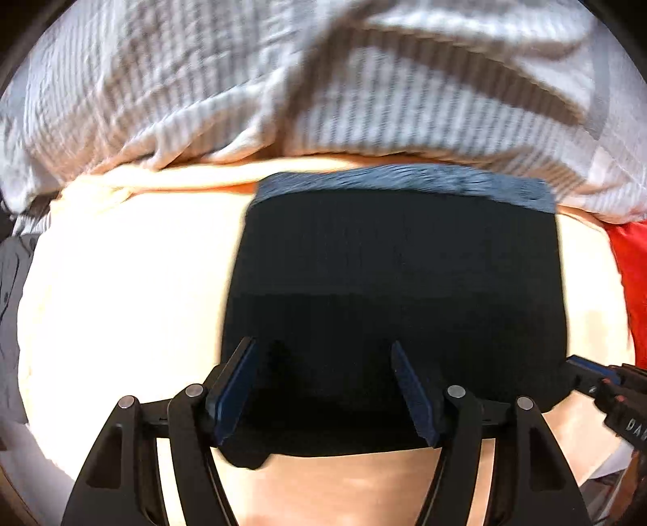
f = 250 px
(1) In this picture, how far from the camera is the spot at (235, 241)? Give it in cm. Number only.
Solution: 23.1
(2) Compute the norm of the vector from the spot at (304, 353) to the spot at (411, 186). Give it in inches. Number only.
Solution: 5.0
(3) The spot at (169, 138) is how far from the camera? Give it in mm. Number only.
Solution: 185
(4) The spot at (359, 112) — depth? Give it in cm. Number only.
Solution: 18.4
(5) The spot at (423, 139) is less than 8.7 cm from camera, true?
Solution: No.
